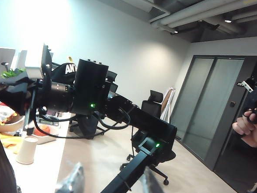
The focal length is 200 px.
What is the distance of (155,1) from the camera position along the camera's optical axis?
4324 millimetres

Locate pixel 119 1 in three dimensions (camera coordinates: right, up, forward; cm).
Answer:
(-19.7, 220.0, 460.3)

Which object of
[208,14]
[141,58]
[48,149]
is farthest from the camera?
[141,58]

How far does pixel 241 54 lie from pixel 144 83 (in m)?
2.212

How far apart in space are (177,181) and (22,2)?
14.085 ft

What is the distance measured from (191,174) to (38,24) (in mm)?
4030

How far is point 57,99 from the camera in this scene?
1.223 feet

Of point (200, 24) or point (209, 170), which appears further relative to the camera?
point (200, 24)

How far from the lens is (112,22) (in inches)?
179.95

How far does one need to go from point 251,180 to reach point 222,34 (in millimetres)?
2933

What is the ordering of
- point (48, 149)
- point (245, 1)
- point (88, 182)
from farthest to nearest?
point (245, 1), point (88, 182), point (48, 149)

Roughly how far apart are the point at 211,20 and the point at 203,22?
0.724 meters

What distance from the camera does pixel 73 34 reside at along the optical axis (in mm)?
4302

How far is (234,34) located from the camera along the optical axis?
3.954 meters

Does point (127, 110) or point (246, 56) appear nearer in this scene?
point (127, 110)

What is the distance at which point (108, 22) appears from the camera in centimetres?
454.2

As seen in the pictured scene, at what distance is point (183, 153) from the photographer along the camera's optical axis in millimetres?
4055

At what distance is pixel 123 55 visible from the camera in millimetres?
4689

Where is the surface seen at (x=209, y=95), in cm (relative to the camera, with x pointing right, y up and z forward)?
(173.4, 1.9, 421.8)

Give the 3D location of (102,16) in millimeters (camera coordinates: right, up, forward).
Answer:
(-576, 1798, 4493)

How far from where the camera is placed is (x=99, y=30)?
4.476m

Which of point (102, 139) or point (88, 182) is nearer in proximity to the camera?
point (88, 182)

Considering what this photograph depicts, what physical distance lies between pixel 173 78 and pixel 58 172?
15.662 ft
